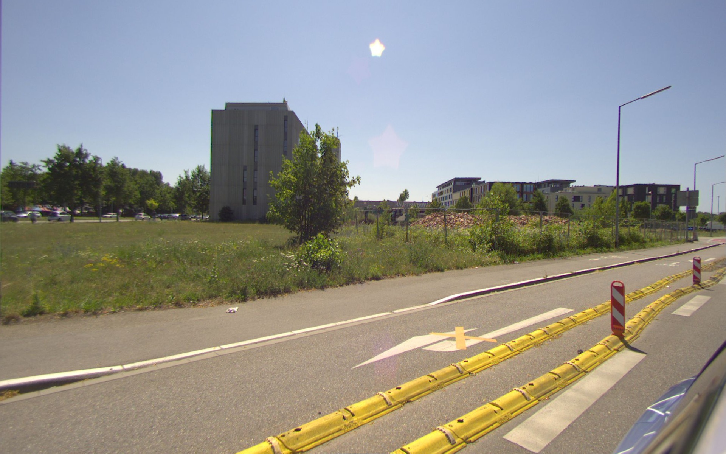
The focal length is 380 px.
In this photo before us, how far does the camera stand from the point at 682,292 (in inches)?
326

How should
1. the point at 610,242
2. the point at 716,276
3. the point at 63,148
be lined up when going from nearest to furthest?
the point at 716,276 < the point at 610,242 < the point at 63,148

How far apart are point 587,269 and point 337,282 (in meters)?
8.83

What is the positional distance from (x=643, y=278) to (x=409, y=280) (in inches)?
281

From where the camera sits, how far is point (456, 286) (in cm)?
855

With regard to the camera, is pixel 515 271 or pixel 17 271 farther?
pixel 515 271

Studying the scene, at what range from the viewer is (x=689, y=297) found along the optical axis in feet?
26.5

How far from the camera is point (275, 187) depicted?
55.0 ft

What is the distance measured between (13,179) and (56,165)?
35507 mm

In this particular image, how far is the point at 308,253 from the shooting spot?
9330mm

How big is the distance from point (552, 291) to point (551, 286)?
571 mm

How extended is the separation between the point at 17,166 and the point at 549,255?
3716 inches

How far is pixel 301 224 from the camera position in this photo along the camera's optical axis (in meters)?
16.6

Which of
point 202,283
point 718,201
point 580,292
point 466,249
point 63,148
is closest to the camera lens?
point 202,283

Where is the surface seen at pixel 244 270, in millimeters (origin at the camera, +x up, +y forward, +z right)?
(-1030, 8359, -2522)

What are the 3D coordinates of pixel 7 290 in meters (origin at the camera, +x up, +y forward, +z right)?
(-1.02, 5.90, -5.51)

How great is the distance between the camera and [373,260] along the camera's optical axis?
1100 centimetres

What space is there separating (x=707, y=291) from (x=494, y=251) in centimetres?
595

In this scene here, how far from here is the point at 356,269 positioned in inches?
357

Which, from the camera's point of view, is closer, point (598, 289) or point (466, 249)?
point (598, 289)

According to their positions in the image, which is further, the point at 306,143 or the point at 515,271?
the point at 306,143

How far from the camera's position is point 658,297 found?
7.91 m

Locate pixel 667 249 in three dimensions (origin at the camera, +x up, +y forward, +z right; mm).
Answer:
(-1648, 24168, 19941)
